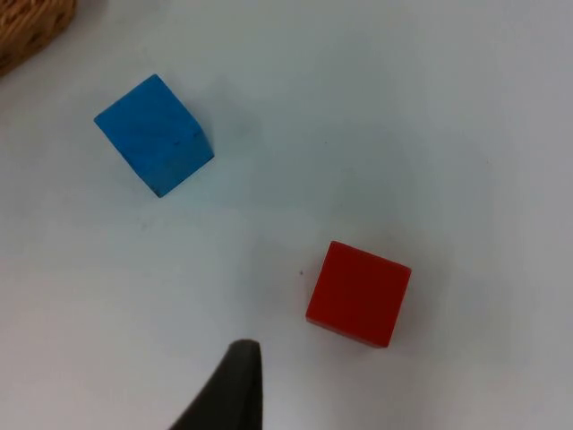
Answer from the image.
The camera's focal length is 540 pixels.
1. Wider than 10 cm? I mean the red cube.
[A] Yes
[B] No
B
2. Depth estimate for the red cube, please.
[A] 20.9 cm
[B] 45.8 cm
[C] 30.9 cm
C
